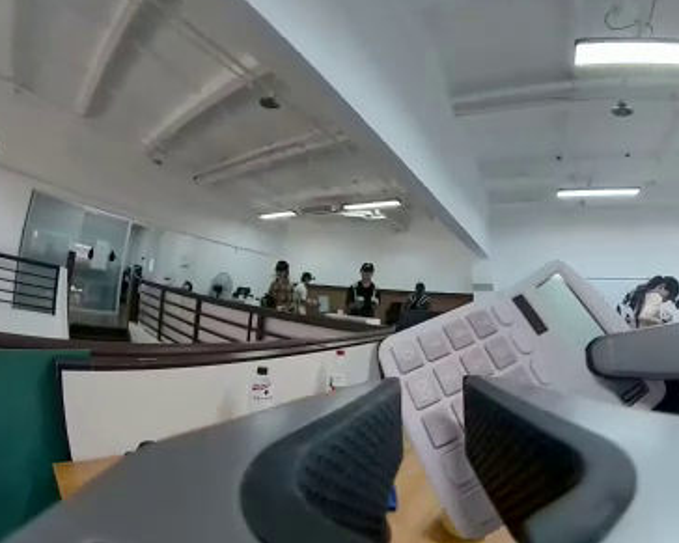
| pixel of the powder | not in view |
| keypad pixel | [482, 346] |
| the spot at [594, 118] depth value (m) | 2.03 |
